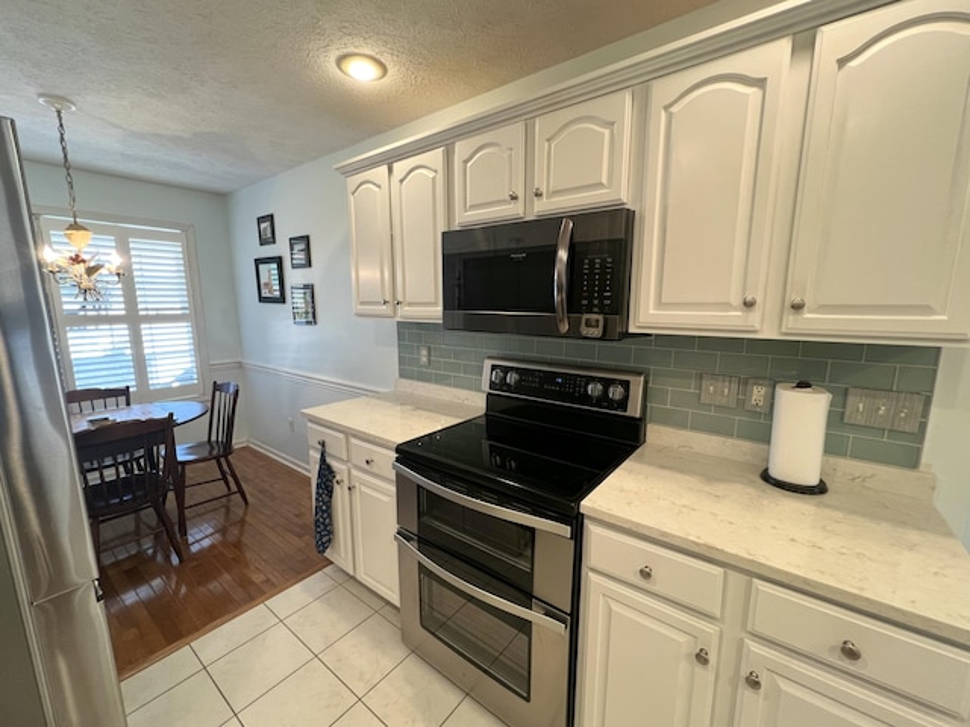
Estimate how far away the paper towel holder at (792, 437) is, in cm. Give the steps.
Opposite edges: (799, 380), (794, 492)
True size ≈ 34.3 cm
Size in pixels = √((799 − 794)² + (492 − 380)²) = 112 px
Focal length ≈ 400 px
Distance = focal length × true size / size in pixels = 400 × 34.3 / 112 = 122.5 cm
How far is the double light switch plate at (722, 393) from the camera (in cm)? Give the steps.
Opposite edges: (699, 391), (739, 391)
True size ≈ 14.2 cm
Size in pixels = 739 − 699 = 40 px
Distance = focal length × true size / size in pixels = 400 × 14.2 / 40 = 142.0 cm
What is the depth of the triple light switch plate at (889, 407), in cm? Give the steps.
Opposite edges: (845, 403), (923, 413)
True size ≈ 23.8 cm
Size in pixels = √((923 − 845)² + (413 − 403)²) = 79 px
Distance = focal length × true size / size in pixels = 400 × 23.8 / 79 = 120.5 cm
